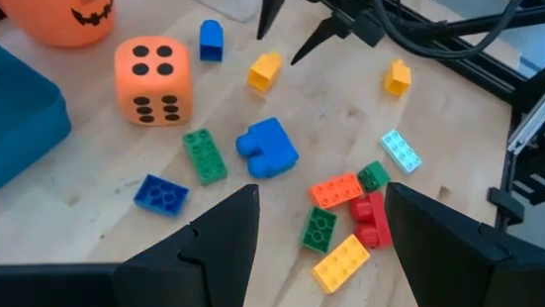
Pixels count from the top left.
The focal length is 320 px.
Q1. Seen from the wrist camera, if a straight sideways move brings the gripper against the green brick at pixel column 199, row 143, which side of the green brick at pixel column 199, row 143, right or left, gets touched? Return JSON.
A1. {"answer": "right"}

Q2. Is it true or false that the orange brick at pixel column 339, row 189 lies on the side of the blue brick at pixel column 161, row 195 opposite the left? Return JSON.
A2. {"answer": "true"}

Q3. If you subtract the horizontal image position of the blue brick at pixel column 161, row 195 from that of the orange brick at pixel column 339, row 189, measured from the left edge, is the result positive? Return JSON.
A3. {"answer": "yes"}

